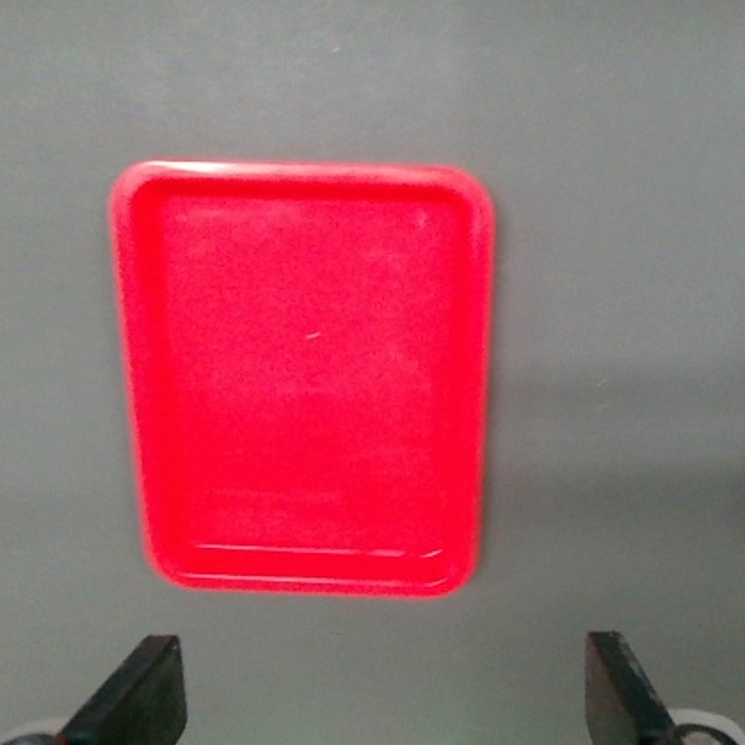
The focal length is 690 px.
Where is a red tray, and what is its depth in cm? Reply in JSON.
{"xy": [304, 303], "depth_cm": 51.8}
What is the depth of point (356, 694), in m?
0.625
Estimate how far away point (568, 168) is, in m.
0.487
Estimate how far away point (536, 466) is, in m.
0.556
